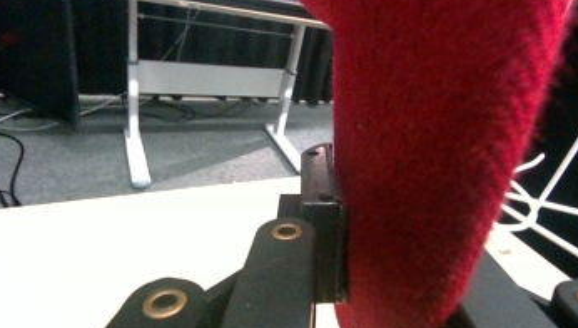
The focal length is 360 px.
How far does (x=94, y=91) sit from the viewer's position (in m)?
1.915

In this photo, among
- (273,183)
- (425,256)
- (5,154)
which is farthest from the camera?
(5,154)

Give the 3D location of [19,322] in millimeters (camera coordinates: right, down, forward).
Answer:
(-232, 136, 325)

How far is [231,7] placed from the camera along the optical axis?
115.0 cm

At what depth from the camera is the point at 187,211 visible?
0.489 m

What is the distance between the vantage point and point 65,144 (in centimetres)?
159.6

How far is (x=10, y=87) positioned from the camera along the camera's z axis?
1662 mm

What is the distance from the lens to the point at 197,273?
15.96 inches

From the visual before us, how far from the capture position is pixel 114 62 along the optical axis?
6.133ft

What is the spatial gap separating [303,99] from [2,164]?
160.9 centimetres

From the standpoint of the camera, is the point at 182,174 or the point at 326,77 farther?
the point at 326,77

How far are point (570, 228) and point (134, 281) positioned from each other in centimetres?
128.9

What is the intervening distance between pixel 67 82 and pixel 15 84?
40.7cm

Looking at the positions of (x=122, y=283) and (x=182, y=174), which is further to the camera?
(x=182, y=174)

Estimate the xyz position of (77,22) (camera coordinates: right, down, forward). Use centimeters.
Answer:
(-97.4, -65.3, 172.0)

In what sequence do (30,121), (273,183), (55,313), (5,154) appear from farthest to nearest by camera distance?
(30,121), (5,154), (273,183), (55,313)

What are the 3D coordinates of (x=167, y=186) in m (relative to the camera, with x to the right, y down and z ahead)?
(-0.477, 0.089, 1.467)

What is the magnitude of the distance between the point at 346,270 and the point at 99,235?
415 mm

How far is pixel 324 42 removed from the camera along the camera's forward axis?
7.307 feet

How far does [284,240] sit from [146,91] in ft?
5.651

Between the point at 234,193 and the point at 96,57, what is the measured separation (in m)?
1.650

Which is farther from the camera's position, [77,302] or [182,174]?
[182,174]

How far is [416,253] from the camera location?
0.199ft
